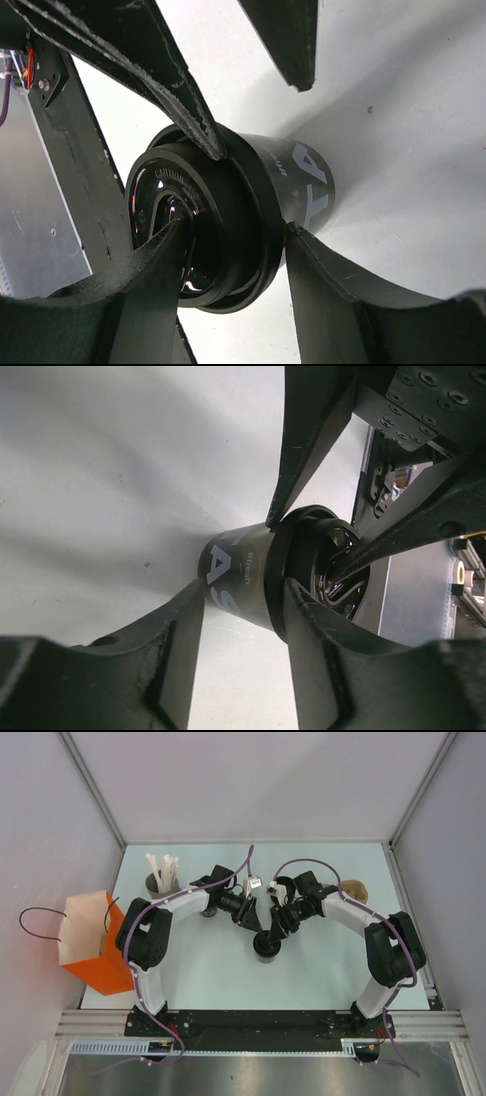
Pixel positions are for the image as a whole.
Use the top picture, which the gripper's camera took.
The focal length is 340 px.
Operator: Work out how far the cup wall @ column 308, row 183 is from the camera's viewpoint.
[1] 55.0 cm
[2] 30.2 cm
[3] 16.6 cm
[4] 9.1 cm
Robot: 3
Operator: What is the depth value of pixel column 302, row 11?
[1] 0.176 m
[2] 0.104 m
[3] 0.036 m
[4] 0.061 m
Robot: 2
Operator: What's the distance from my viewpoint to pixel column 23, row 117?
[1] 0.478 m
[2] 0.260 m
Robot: 1
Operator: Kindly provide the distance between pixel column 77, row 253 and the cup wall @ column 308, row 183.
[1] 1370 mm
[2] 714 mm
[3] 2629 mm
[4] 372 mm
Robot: 4
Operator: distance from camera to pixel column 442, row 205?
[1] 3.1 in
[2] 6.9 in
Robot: 2
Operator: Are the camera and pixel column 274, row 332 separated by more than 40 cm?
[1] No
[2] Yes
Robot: 1
